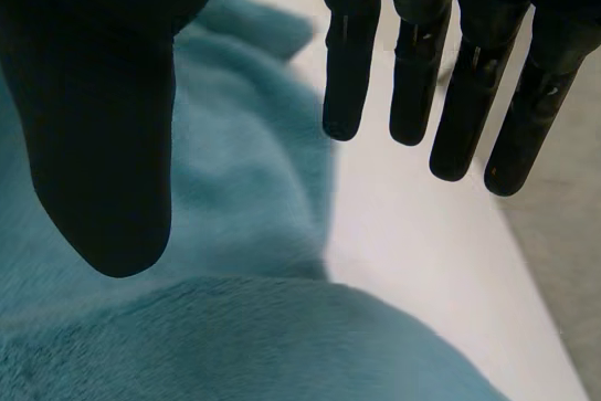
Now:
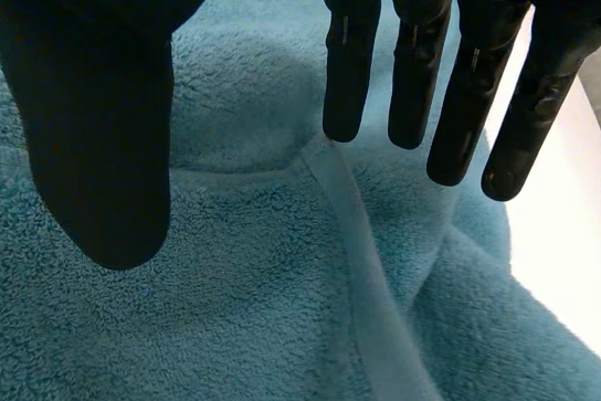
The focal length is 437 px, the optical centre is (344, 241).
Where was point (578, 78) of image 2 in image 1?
[543, 305]
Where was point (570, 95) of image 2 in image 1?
[535, 325]
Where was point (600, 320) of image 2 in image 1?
out of view
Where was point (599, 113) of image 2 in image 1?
[565, 340]
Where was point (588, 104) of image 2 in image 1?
[554, 331]
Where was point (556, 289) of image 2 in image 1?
out of view
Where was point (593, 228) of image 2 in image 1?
out of view
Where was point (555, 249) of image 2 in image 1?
out of view
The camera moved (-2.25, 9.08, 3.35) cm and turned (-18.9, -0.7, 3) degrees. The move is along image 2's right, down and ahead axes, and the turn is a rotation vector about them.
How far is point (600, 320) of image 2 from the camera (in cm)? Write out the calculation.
Match in image 1: out of view, so can't triangulate
Estimated depth ≈ 39.7 cm
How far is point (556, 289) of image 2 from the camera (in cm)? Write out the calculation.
Match in image 1: out of view, so can't triangulate
Estimated depth ≈ 36.7 cm
